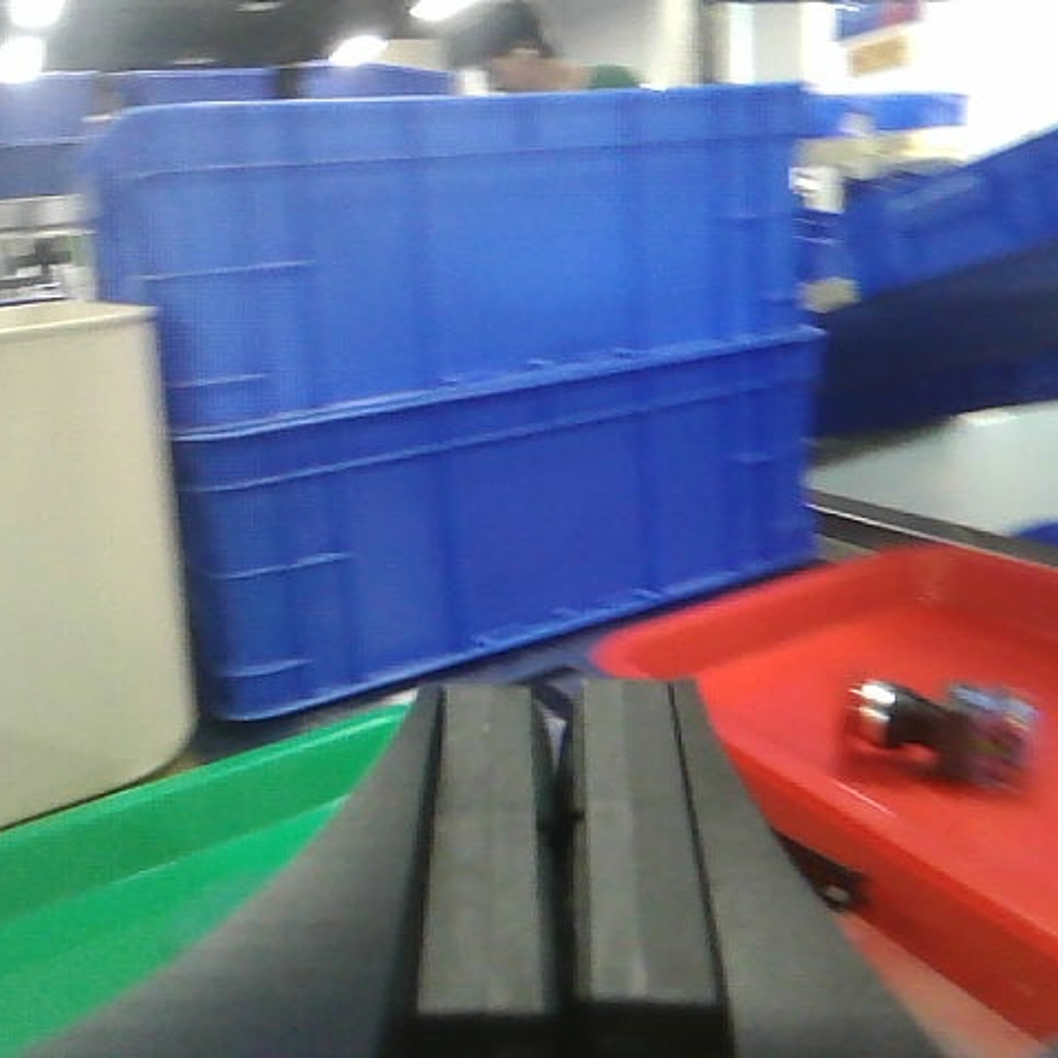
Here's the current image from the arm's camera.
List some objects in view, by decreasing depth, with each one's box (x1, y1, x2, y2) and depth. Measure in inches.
- blue plastic crate: [174, 328, 818, 719], 23.7 in
- blue plastic crate: [88, 86, 800, 430], 22.0 in

